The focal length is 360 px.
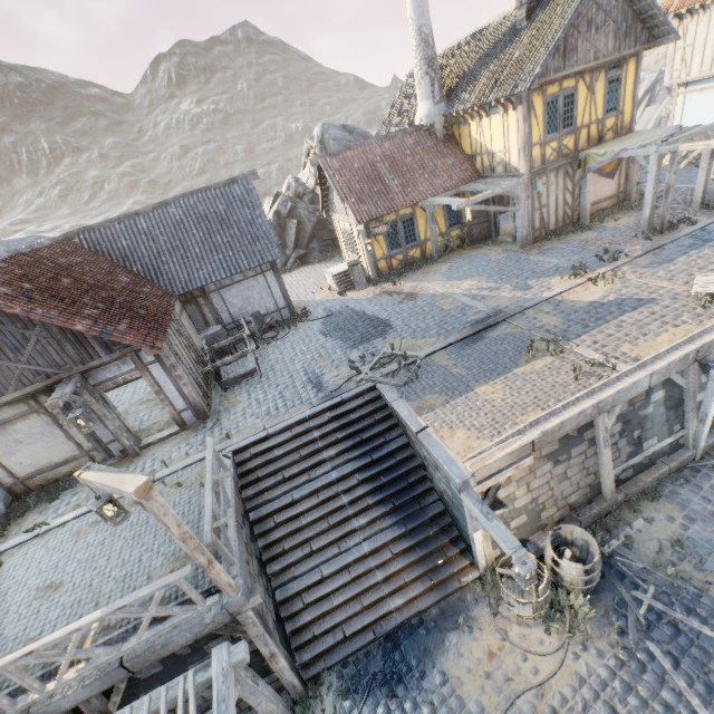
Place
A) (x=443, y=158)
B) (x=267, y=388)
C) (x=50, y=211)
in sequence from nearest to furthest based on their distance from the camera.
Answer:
(x=267, y=388) → (x=443, y=158) → (x=50, y=211)

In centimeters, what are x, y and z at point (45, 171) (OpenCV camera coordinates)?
(-6109, -3639, 6994)

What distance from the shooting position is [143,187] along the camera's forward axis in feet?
201

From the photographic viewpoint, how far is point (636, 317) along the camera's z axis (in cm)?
969

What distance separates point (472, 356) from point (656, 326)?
457cm

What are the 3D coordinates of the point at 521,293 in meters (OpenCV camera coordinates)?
(5.78, -2.21, 12.54)

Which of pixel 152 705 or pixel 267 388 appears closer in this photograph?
pixel 152 705

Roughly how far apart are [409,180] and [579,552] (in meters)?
15.5

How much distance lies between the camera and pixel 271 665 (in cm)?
691

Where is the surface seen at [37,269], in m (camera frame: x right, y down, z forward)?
(-8.88, -2.43, 9.91)

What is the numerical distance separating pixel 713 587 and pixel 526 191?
45.6ft

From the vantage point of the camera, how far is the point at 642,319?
9547 millimetres

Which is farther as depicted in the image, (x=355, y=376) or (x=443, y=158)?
(x=443, y=158)

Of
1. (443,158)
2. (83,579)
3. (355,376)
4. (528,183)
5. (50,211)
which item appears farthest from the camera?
(50,211)

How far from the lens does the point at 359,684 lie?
24.2 feet

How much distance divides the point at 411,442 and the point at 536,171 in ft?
41.3

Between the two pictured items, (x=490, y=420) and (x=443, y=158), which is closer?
(x=490, y=420)

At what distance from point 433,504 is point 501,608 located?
248 cm

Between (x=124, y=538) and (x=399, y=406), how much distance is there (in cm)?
707

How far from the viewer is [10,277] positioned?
877cm

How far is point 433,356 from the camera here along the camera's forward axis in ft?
35.6

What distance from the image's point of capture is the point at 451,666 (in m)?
7.22

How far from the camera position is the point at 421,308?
13750 millimetres
